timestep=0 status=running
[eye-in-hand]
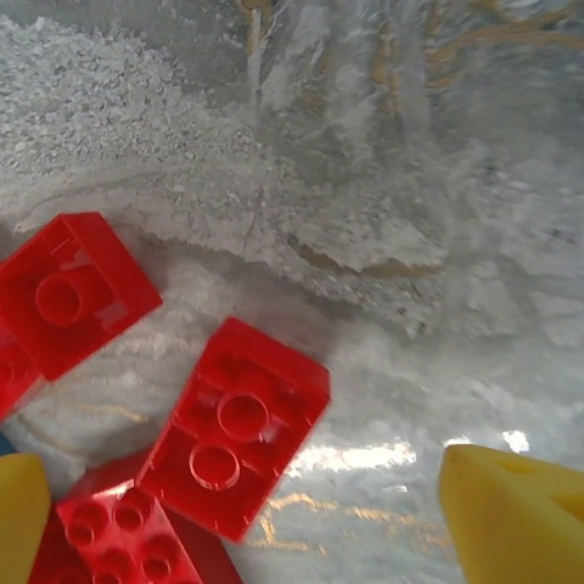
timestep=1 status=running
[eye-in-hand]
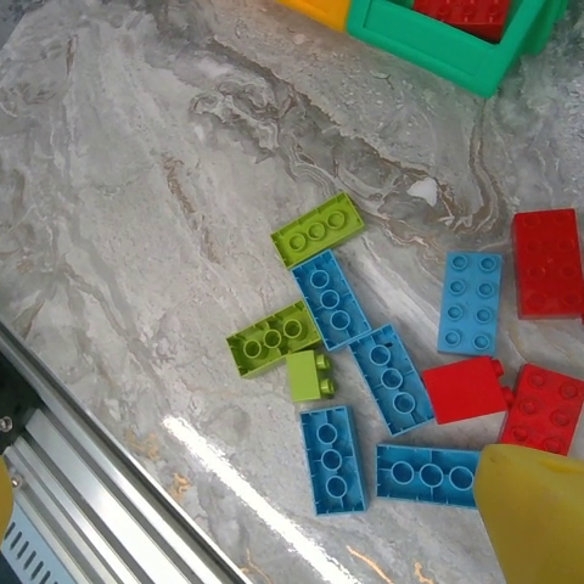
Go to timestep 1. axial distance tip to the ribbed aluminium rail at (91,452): 23.0cm.
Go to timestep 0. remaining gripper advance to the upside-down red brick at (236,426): 2.2cm.
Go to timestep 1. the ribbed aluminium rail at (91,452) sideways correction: 12.1cm left.
